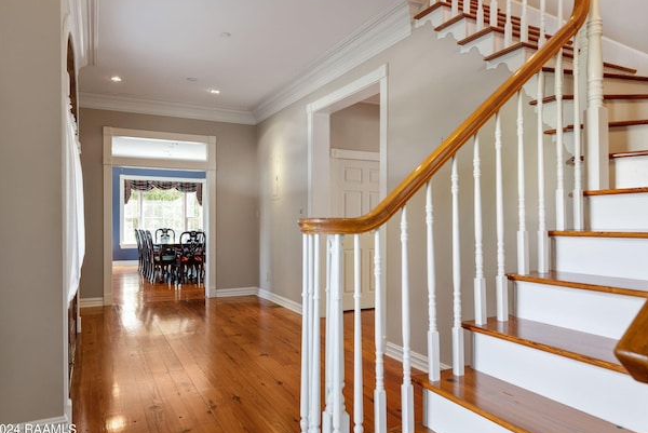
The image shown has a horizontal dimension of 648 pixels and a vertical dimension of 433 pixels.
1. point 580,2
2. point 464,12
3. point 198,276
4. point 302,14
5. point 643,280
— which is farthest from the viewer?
point 198,276

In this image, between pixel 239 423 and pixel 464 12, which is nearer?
pixel 239 423

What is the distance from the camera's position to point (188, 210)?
12.8 metres

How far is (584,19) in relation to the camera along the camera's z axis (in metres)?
2.18

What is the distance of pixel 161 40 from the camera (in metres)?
3.98

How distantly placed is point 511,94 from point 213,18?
264cm

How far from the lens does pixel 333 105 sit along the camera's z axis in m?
4.63

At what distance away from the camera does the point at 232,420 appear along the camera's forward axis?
2.40m

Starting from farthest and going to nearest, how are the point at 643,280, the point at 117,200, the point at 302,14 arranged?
the point at 117,200 > the point at 302,14 > the point at 643,280

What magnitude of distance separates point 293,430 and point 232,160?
4846 millimetres

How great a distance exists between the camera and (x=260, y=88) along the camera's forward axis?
5.42 metres

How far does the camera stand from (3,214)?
7.14ft

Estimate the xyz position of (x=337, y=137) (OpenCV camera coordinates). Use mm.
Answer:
(173, -1006, 5378)

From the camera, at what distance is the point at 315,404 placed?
180 cm

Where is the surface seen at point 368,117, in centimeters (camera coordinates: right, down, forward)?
(60, -132, 561)

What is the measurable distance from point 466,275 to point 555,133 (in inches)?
42.1

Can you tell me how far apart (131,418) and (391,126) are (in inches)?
112

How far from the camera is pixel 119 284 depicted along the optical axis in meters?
7.99

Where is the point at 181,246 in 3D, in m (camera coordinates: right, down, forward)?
(-2.63, 0.56, 7.81)

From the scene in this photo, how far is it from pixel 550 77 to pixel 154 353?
3613 mm

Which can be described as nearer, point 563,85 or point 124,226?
point 563,85

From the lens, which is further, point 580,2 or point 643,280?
point 580,2

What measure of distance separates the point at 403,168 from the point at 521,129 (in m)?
1.51
